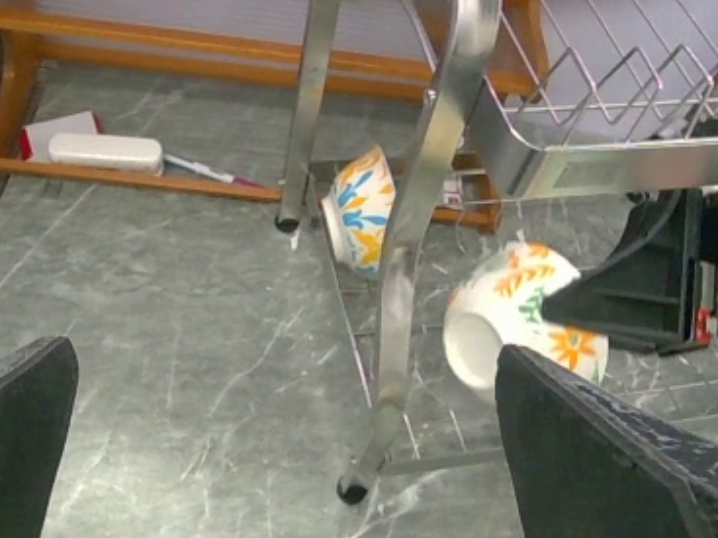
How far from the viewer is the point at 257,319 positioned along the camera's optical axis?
0.671 metres

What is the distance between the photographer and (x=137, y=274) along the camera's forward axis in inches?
26.44

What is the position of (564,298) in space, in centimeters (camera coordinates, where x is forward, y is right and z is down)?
(46.9, 12.1, 1.7)

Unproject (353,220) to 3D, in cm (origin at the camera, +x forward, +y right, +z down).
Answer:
(60.0, -0.5, -3.8)

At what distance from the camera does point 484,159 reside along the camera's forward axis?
1.116ft

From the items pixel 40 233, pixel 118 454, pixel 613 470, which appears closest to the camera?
pixel 613 470

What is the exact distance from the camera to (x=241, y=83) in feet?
2.732

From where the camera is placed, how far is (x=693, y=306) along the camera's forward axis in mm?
467

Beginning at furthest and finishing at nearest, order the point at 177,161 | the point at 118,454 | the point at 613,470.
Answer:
the point at 177,161, the point at 118,454, the point at 613,470

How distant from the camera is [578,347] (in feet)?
1.568

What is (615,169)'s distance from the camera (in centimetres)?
33.2

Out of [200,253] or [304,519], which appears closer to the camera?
[304,519]

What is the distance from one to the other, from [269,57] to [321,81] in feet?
0.295

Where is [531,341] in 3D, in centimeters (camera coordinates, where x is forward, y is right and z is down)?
(47.8, 10.4, 4.4)

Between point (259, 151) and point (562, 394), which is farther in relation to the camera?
point (259, 151)

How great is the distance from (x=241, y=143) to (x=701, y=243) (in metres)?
0.460

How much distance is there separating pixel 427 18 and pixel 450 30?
0.266 ft

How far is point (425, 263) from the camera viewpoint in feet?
2.435

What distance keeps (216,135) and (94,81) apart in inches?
5.87

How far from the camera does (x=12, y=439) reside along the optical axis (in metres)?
0.109

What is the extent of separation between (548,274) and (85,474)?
1.203 feet

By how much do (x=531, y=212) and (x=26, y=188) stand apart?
0.502m

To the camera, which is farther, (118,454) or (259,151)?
(259,151)
